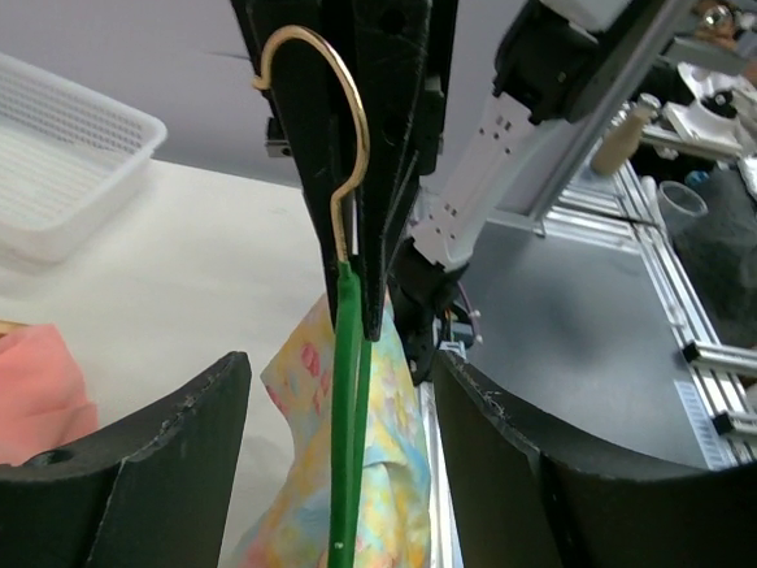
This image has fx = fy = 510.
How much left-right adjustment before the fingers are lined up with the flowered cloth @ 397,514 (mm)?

32 millimetres right to line up with the flowered cloth @ 397,514.

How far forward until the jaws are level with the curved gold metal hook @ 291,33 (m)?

Approximately 0.082 metres.

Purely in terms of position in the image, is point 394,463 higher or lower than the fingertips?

Point 394,463 is lower in the image.

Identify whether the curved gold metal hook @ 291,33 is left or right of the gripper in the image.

It's left for the curved gold metal hook @ 291,33.

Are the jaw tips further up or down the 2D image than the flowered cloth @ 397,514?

In the 2D image, the jaw tips appear further up.

